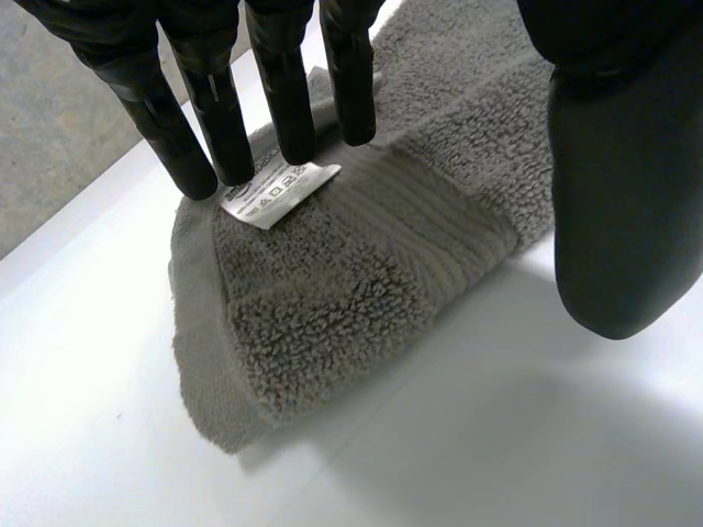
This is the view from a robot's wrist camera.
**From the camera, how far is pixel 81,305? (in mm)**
Estimated at 297 mm.

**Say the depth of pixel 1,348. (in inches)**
12.7 in.

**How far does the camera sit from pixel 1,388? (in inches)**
10.8 in, roughly.

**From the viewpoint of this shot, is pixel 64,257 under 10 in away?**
No

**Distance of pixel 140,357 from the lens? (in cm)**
About 21.8 cm from the camera.

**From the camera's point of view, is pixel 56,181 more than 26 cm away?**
Yes

